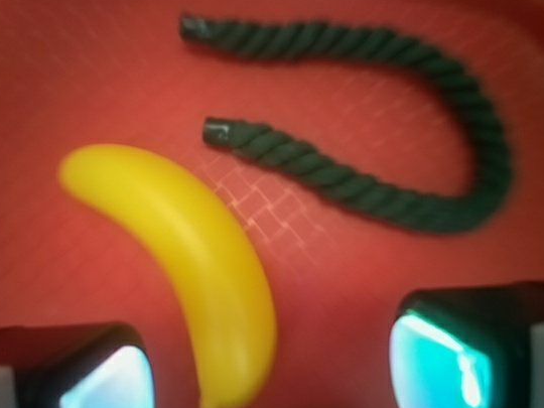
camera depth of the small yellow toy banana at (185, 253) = 0.088 metres
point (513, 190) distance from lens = 0.119 metres
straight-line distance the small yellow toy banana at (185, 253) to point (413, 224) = 0.070 metres
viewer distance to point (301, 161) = 0.105 metres
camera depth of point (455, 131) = 0.121 metres
